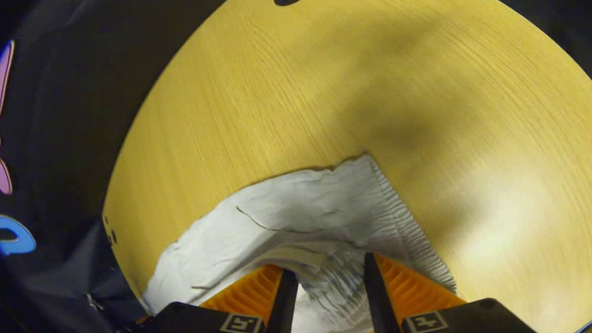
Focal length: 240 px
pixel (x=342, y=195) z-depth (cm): 16.2
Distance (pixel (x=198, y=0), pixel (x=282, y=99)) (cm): 28.1
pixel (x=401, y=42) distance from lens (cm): 14.4
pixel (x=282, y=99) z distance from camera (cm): 19.7
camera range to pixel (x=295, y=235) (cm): 17.5
